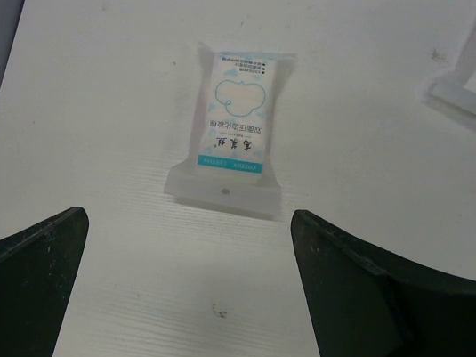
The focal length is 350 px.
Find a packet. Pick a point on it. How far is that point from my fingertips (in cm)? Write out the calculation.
Where the fingertips would meet: at (189, 215), depth ~ 14.9 cm
Packet: at (226, 170), depth ~ 32.8 cm
Forward = object depth - fingertip depth = 32.8 - 14.9 = 17.9 cm
Right of the fingertips ~ 2.8 cm
Down from the fingertips ~ -2.2 cm
Distance = sqrt(forward**2 + right**2 + down**2) = sqrt(17.9**2 + 2.8**2 + (-2.2)**2) = 18.3 cm
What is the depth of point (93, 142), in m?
0.374
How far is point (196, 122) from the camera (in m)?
0.372
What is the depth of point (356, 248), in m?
0.097
